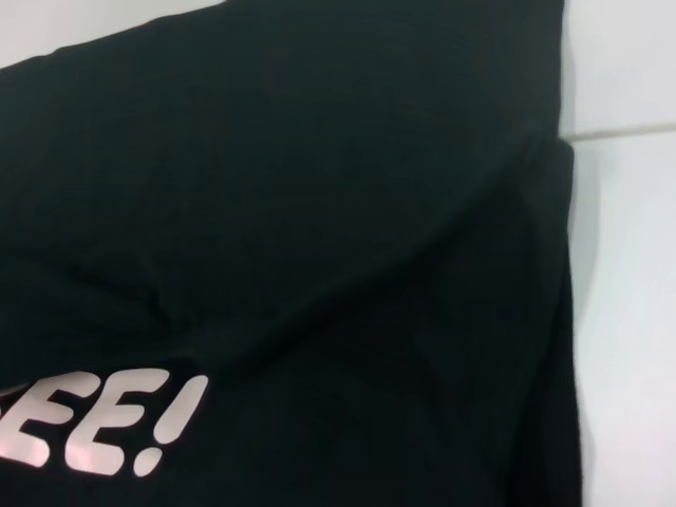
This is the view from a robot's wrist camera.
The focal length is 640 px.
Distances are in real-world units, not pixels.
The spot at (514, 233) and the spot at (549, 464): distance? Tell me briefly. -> 4.0 inches or so.
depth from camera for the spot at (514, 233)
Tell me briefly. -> Depth: 11.1 inches.
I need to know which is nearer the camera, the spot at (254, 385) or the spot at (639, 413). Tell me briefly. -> Going with the spot at (639, 413).
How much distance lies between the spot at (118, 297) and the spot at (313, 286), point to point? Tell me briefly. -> Looks like 4.7 inches.
